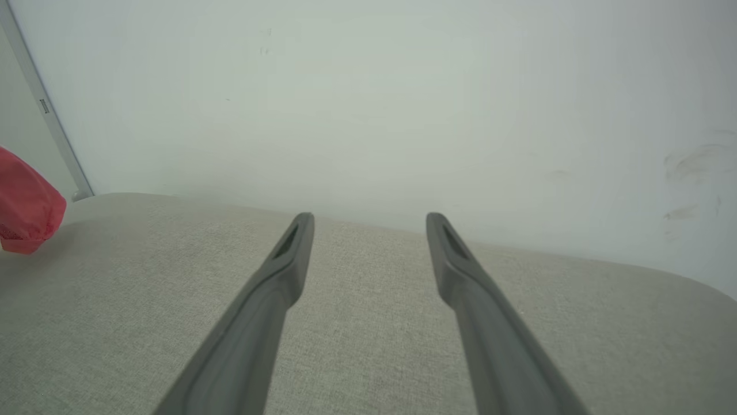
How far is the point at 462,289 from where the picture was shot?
0.252ft

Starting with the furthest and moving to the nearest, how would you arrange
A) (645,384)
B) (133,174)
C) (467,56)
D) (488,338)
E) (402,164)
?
1. (133,174)
2. (402,164)
3. (467,56)
4. (645,384)
5. (488,338)

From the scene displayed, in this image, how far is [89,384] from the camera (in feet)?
0.70

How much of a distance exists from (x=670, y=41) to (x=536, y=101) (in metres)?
0.18

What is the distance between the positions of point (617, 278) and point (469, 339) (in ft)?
1.34

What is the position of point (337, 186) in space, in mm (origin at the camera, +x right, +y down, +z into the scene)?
(-64, -39, 604)

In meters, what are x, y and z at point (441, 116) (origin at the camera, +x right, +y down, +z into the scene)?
(0.130, -0.153, 0.488)

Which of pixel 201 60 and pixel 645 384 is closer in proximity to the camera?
pixel 645 384

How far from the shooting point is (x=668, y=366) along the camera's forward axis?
0.769ft

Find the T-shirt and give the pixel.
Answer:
[23,207]

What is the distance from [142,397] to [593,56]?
2.142ft

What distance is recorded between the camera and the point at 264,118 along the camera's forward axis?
1.899 feet

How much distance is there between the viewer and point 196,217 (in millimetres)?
465

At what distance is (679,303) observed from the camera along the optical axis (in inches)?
12.16

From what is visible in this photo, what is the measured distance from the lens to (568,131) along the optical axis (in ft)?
1.47

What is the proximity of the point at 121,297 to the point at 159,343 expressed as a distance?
0.09 metres

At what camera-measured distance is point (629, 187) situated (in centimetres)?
45.6

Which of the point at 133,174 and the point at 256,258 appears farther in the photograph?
the point at 133,174
